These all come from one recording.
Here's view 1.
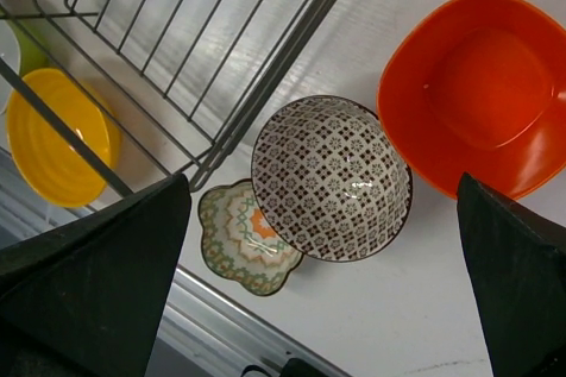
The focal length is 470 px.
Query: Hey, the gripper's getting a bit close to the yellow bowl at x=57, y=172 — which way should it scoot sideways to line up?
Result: left
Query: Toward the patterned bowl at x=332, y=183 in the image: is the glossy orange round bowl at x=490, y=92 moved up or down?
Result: down
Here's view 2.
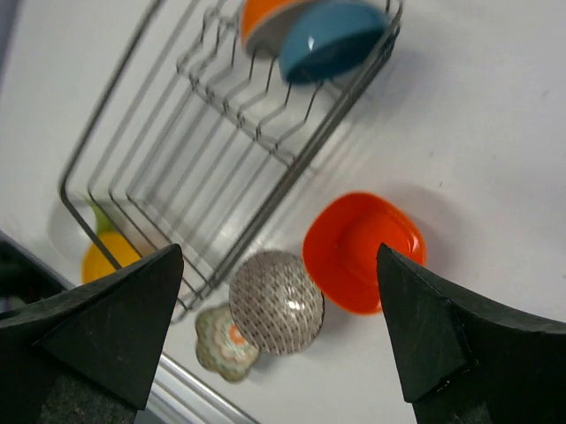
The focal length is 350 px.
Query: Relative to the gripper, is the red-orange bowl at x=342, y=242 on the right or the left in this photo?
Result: right
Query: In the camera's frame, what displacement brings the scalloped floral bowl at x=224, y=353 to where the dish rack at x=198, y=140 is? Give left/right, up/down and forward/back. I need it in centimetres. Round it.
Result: 4 to the left / 29 up / 3 forward
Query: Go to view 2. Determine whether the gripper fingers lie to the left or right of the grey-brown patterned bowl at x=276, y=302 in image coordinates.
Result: right
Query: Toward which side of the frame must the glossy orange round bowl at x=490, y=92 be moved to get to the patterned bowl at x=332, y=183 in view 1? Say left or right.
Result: left
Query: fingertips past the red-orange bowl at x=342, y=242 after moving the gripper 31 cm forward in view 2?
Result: yes
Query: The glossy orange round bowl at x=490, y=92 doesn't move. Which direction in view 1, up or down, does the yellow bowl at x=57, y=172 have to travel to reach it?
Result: up
